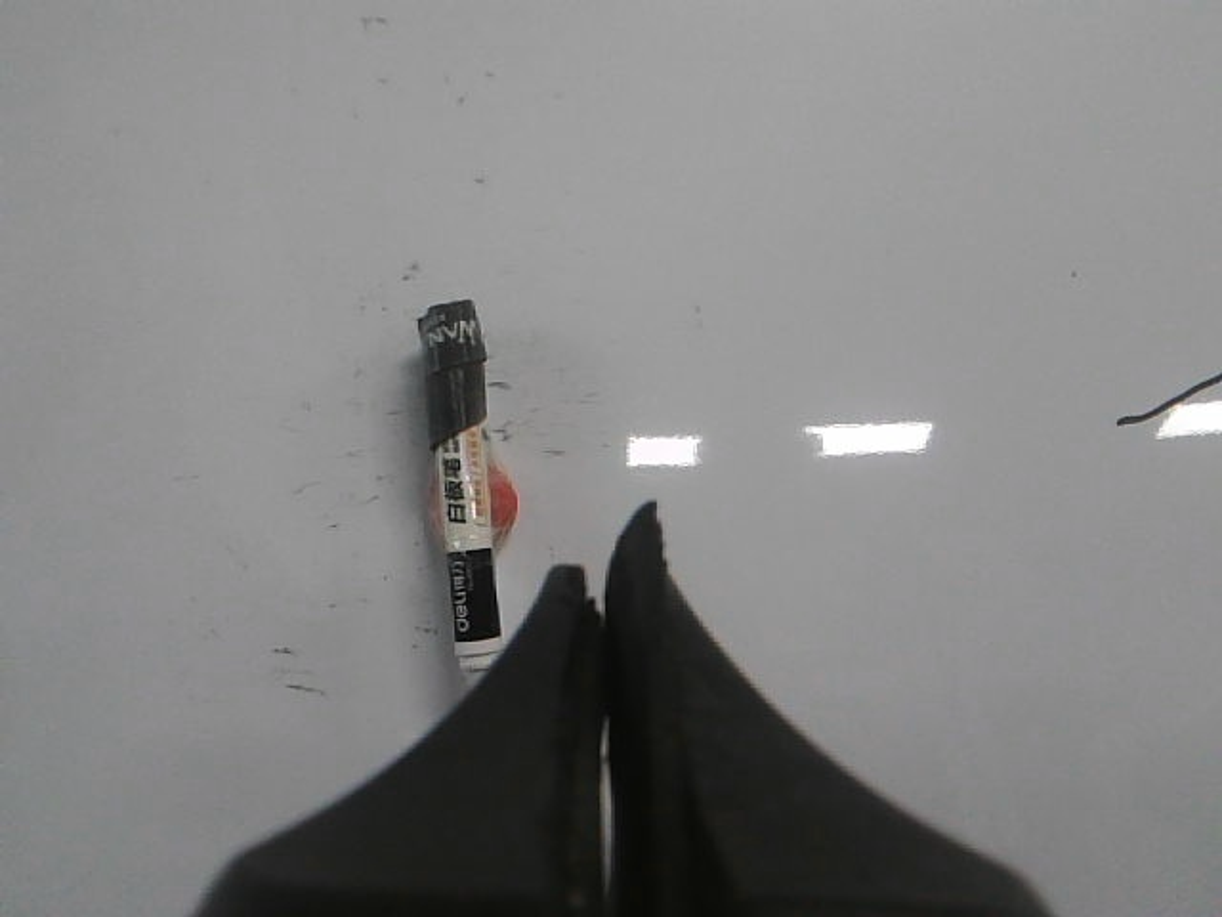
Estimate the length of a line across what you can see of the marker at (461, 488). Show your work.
Real span: about 1.7 cm
Endpoints: (436, 491), (489, 486)
Apparent span = sqrt((489 - 436)^2 + (491 - 486)^2) = 53 px
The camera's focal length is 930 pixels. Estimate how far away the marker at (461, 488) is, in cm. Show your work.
Distance from the camera = focal length * real span / apparent span = 930 * 1.7 / 53 = 29.8 cm
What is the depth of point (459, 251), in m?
0.338
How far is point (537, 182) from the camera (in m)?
0.342
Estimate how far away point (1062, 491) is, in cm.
33.2
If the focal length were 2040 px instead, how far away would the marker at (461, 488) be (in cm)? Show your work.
Distance from the camera = focal length * real span / apparent span = 2040 * 1.7 / 53 = 65.4 cm
